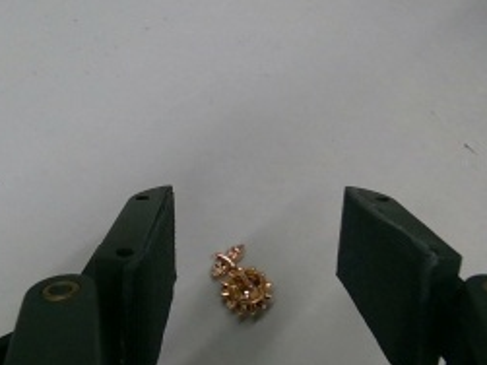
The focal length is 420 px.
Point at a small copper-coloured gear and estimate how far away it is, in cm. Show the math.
Position in the image: (247, 292)
Endpoints: (229, 250), (256, 313)
Size in pixels = √((256 - 229)² + (313 - 250)²) = 69 px
Real size ≈ 2.0 cm
Distance = focal length × real size / size in pixels = 420 × 2.0 / 69 = 12.2 cm
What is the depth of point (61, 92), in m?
0.15
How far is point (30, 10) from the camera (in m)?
0.16
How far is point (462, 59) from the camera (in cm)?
17.3
